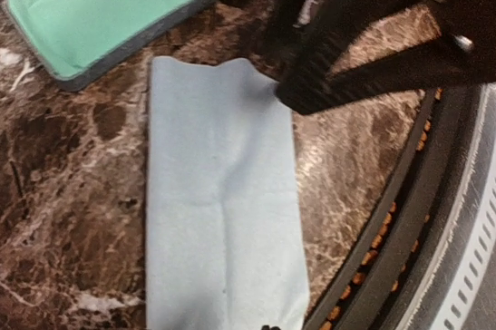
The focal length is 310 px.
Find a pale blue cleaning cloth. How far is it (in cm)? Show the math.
Pixel: (227, 273)
Endpoints: (147, 213), (298, 213)
Apparent size = 298 - 147 = 151 px
Physical size ≈ 6.8 cm
Distance = focal length * physical size / apparent size = 310 * 6.8 / 151 = 14.0 cm
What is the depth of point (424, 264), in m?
0.150
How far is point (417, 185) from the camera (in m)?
0.156
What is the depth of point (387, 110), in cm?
15.9
